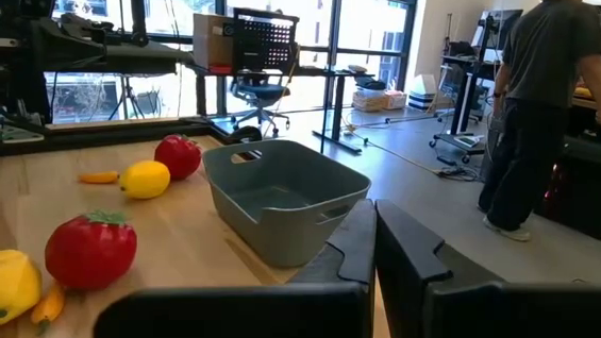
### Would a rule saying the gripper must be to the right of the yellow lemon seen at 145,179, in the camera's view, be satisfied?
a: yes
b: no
a: yes

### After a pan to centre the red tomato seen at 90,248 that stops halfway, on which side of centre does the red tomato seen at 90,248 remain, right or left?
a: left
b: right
a: left

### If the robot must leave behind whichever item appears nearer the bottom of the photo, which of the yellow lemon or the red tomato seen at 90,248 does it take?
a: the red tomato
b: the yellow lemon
b: the yellow lemon

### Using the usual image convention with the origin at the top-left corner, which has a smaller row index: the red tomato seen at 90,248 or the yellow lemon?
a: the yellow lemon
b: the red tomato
a: the yellow lemon

